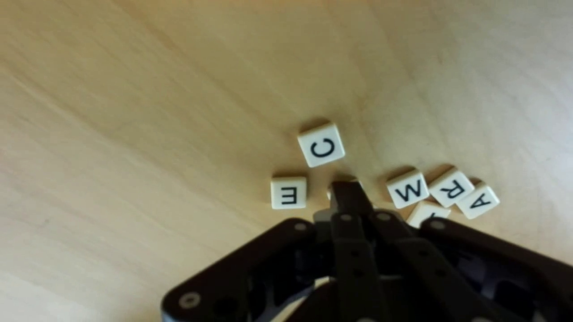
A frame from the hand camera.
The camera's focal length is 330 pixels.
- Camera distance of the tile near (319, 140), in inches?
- Roughly 6 in.
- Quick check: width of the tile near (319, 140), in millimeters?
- Around 19 mm across.
